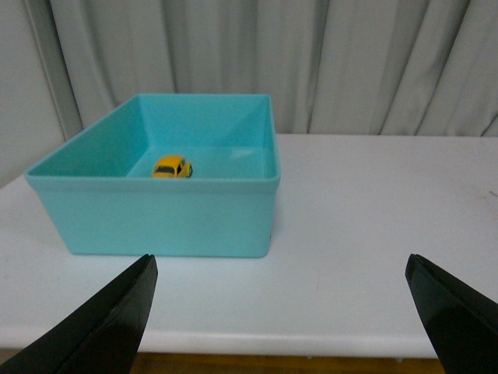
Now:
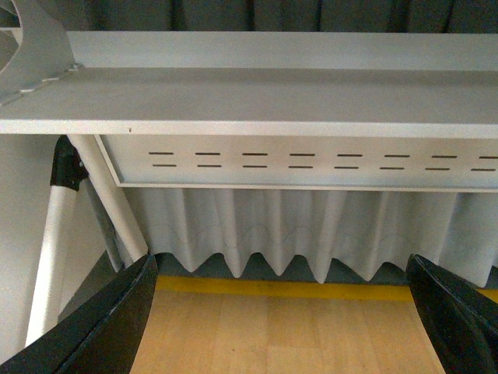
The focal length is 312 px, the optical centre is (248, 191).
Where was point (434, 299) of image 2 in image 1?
on the gripper
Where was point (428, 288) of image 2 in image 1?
on the gripper
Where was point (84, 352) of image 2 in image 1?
on the gripper
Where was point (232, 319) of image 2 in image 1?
hidden
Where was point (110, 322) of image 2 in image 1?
on the gripper
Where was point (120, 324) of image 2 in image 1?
on the gripper
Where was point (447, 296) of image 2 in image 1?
on the gripper
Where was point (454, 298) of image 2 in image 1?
on the gripper
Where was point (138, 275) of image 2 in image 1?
on the gripper
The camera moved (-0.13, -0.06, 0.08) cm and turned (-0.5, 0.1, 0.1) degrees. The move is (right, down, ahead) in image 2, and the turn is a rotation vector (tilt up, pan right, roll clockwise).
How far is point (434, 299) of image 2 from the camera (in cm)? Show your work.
Match in image 1: it moves with the camera, so can't triangulate
Depth ≈ 8.5 cm
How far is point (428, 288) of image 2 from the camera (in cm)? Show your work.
Match in image 1: it moves with the camera, so can't triangulate
Depth ≈ 8.8 cm
